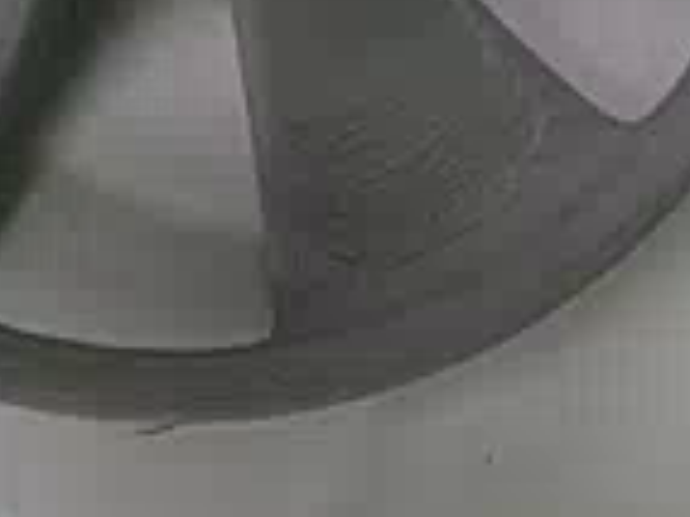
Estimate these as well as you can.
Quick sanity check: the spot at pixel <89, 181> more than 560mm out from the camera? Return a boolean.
false

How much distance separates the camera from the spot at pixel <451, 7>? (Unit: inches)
It's about 9.3in away.

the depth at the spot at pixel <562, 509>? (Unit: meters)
Looks like 0.269m.

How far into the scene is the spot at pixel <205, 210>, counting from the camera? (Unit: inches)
Approximately 10.2in.

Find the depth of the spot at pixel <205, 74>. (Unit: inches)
About 10.2in.

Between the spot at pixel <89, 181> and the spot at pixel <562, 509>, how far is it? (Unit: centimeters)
Roughly 14.6cm.

